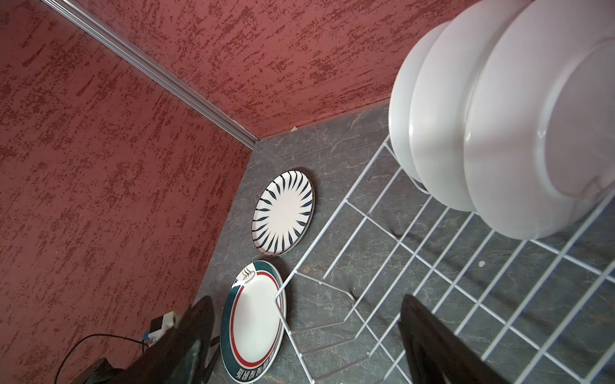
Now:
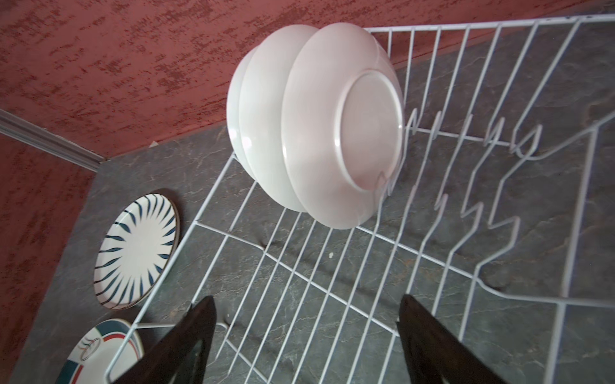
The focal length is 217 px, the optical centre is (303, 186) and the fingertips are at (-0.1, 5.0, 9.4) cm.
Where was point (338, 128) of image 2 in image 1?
[548, 116]
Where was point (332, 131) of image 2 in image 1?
[538, 120]
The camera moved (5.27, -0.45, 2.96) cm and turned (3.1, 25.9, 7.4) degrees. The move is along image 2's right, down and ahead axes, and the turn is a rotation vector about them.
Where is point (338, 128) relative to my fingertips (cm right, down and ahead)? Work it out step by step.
In image 1: (548, 116)
Lens distortion: small
Without the rotation = (548, 116) rotated by (-3.1, -25.9, -7.4) degrees = (385, 129)
Disparity in x = 385 - 338 = 47 px
Pixels from centre = 385 - 303 = 82 px
Depth = (focal length × move right - pixels from centre × move ahead) / disparity = (217 × 5.27 - 82 × 2.96) / 47 = (1143.59 - 242.72) / 47 = 900.87 / 47 = 19.2 cm
Right of the camera ≈ 3.1 cm
Down from the camera ≈ -4.8 cm
From the fingertips = (right, down, depth) - fingertips = (3.1, -4.8, 19.2) - (-0.1, 5.0, 9.4) = (3.2, -9.8, 9.8) cm
Between the fingers? no
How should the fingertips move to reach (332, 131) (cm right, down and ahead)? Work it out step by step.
In image 1: (538, 120)
Lens distortion: small
Without the rotation = (538, 120) rotated by (-3.1, -25.9, -7.4) degrees = (380, 132)
Disparity in x = 380 - 332 = 48 px
Pixels from centre = 380 - 303 = 77 px
Depth = (focal length × move right - pixels from centre × move ahead) / disparity = (217 × 5.27 - 77 × 2.96) / 48 = (1143.59 - 227.92) / 48 = 915.67 / 48 = 19.1 cm
Right of the camera ≈ 2.5 cm
Down from the camera ≈ -4.5 cm
From the fingertips = (right, down, depth) - fingertips = (2.5, -4.5, 19.1) - (-0.1, 5.0, 9.4) = (2.6, -9.5, 9.7) cm
Between the fingers? no
